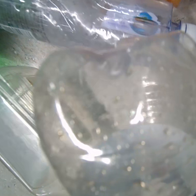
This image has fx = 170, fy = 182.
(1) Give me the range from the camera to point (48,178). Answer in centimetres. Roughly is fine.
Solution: 16 centimetres
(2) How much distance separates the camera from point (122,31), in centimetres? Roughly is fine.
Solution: 15 centimetres
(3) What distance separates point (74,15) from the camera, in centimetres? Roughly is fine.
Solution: 16 centimetres
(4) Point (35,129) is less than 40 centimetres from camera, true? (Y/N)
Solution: Y
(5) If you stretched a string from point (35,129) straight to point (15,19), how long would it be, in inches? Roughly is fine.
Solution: 4 inches
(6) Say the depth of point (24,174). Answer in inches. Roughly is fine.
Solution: 6 inches
